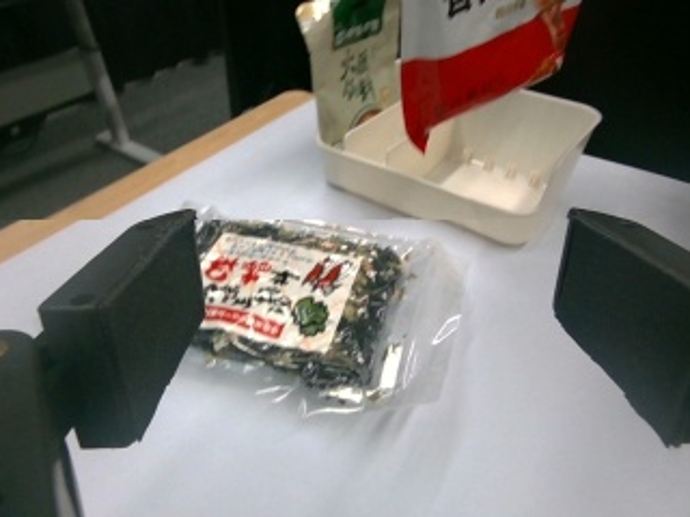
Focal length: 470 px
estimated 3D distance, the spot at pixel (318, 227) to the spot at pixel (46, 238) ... 25 centimeters
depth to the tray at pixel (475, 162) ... 51 centimeters
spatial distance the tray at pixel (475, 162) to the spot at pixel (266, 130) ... 26 centimeters
